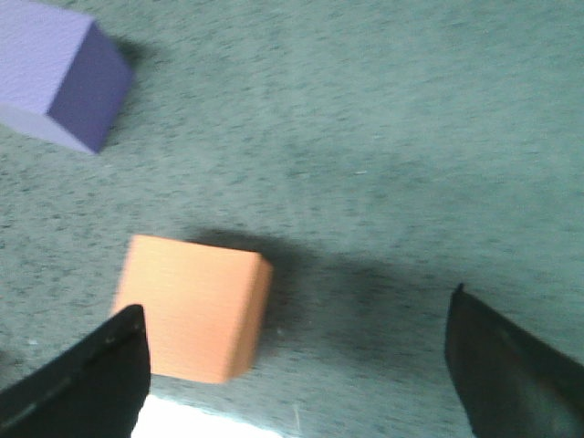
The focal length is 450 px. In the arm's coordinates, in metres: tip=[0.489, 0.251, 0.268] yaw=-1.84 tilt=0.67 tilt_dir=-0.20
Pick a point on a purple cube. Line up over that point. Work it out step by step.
Purple cube: pixel (66, 78)
Where the gripper would land: (314, 343)
Error right in the picture ≈ -0.123 m
Error up in the picture ≈ 0.134 m
Picture right, in the arm's axes = (cos(yaw), sin(yaw)) = (cos(-1.84), sin(-1.84)) = (-0.266, -0.964)
Picture up, in the arm's axes = (-sin(yaw), cos(yaw)) = (0.964, -0.266)
Move = error right × picture right + error up × picture up = -0.123 × (-0.266, -0.964) + 0.134 × (0.964, -0.266) = (0.162, 0.083) m
New position = tip + move = (0.489, 0.251) + (0.162, 0.083) = (0.651, 0.334) m
Length of the move = √(0.162² + 0.083²) = 0.182 m
Lined up before moving (within 0.02 m)? 0.182 ≥ 0.02, so no
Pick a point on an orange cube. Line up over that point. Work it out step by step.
Orange cube: pixel (202, 294)
Where the gripper would land: (314, 343)
Error right in the picture ≈ -0.048 m
Error up in the picture ≈ 0.021 m
Picture right, in the arm's axes = (cos(yaw), sin(yaw)) = (cos(-1.84), sin(-1.84)) = (-0.266, -0.964)
Picture up, in the arm's axes = (-sin(yaw), cos(yaw)) = (0.964, -0.266)
Move = error right × picture right + error up × picture up = -0.048 × (-0.266, -0.964) + 0.021 × (0.964, -0.266) = (0.033, 0.041) m
New position = tip + move = (0.489, 0.251) + (0.033, 0.041) = (0.522, 0.292) m
Length of the move = √(0.033² + 0.041²) = 0.053 m
Lined up before moving (within 0.02 m)? 0.053 ≥ 0.02, so no
